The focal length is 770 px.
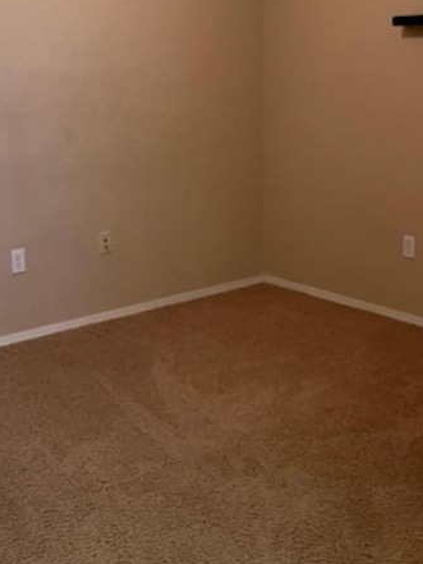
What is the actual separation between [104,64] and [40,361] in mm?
1427

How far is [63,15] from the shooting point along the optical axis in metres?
3.49

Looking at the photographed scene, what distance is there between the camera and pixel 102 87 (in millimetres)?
3694

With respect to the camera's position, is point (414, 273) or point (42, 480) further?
point (414, 273)

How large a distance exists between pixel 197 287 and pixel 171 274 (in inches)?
7.6

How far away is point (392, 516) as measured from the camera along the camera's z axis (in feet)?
7.25

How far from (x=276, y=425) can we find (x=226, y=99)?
81.4 inches

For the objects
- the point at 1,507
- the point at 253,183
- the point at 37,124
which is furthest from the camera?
the point at 253,183

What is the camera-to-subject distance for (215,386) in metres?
3.10

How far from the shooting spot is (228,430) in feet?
8.97

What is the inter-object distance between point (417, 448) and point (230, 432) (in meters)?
0.62

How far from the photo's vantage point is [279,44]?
415 cm

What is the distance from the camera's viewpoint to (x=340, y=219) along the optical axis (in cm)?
405

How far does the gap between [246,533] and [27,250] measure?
193 centimetres

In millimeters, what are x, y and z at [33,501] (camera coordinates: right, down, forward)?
(-510, 626, 2336)

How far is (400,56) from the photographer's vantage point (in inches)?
140

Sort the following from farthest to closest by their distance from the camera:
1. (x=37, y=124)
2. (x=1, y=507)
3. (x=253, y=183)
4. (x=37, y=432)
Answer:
(x=253, y=183)
(x=37, y=124)
(x=37, y=432)
(x=1, y=507)

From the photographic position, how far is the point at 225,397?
3.00 meters

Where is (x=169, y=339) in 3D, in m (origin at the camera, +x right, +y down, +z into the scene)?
(-0.19, 0.26, 3.62)

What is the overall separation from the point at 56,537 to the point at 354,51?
106 inches

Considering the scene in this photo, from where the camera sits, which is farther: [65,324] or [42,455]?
[65,324]

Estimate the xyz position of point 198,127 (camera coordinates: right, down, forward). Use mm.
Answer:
(-69, -833, 4093)

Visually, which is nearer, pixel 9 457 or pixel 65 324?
pixel 9 457
